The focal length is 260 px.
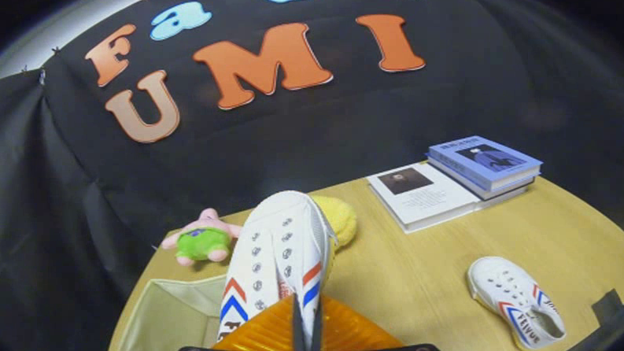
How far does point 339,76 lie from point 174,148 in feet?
2.07

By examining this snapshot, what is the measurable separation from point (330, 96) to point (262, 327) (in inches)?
31.69

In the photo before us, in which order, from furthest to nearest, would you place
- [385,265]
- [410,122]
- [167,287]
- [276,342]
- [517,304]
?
[410,122] → [385,265] → [167,287] → [517,304] → [276,342]

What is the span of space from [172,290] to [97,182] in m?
0.91

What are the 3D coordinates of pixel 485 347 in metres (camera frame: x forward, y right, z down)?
(0.190, 0.217, 0.229)

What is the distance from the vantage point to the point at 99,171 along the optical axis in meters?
0.82

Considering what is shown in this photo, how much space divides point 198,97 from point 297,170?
0.45 meters

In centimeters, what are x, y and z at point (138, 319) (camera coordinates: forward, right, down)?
(23.0, -23.3, 20.9)

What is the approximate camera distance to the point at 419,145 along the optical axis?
0.88 meters

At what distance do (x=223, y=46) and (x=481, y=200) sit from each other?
2.857 ft

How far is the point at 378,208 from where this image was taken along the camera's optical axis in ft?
1.91

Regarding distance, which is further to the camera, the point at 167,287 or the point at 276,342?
the point at 167,287

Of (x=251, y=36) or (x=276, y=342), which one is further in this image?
(x=251, y=36)

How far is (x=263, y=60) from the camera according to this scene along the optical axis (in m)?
0.74

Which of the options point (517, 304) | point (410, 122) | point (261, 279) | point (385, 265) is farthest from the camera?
point (410, 122)

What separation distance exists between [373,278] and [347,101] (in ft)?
2.09

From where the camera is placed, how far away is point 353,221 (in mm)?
466

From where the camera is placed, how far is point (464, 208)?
457 millimetres

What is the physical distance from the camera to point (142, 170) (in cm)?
85.5

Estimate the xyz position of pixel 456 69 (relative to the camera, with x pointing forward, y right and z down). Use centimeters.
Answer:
(76.7, 52.0, -46.5)

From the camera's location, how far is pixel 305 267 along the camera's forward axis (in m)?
0.14

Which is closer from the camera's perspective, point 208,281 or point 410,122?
point 208,281

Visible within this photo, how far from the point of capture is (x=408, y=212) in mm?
491
